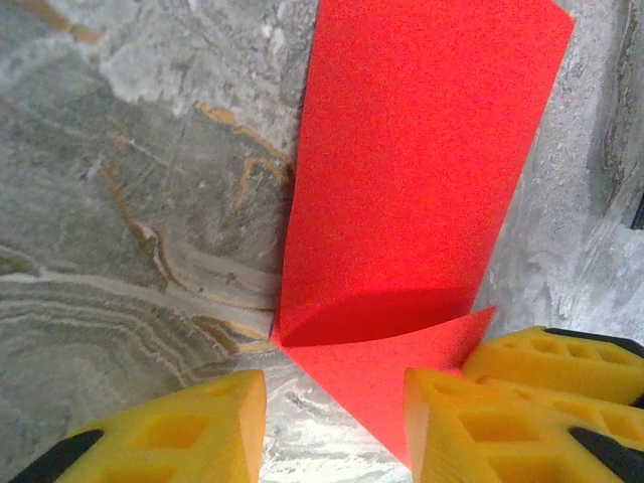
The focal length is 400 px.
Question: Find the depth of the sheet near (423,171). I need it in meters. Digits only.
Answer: 0.113

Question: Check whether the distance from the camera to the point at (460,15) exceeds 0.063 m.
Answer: yes

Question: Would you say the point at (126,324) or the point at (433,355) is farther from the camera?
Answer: point at (433,355)

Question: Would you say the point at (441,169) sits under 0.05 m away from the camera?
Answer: no

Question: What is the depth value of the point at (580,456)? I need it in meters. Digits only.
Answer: 0.055

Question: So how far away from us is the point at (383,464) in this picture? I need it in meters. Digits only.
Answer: 0.172

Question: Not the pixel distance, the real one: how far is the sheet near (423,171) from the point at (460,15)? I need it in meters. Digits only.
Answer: 0.041

